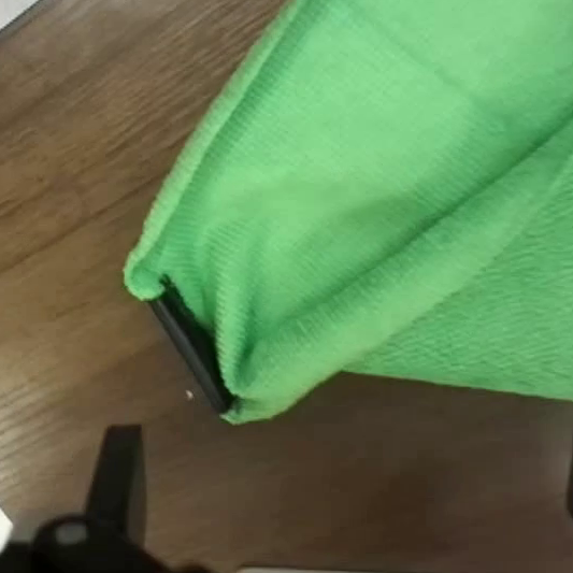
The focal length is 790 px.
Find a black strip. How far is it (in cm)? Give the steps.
Location: (190, 346)
Edges: (162, 292), (229, 405)
Apparent size = sqrt((229 - 162)^2 + (405 - 292)^2) = 131 px
Physical size ≈ 4.5 cm
Depth = focal length * physical size / apparent size = 790 * 4.5 / 131 = 27.1 cm
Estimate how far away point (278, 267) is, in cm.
25.2
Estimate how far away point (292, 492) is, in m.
0.299
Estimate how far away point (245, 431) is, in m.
0.291
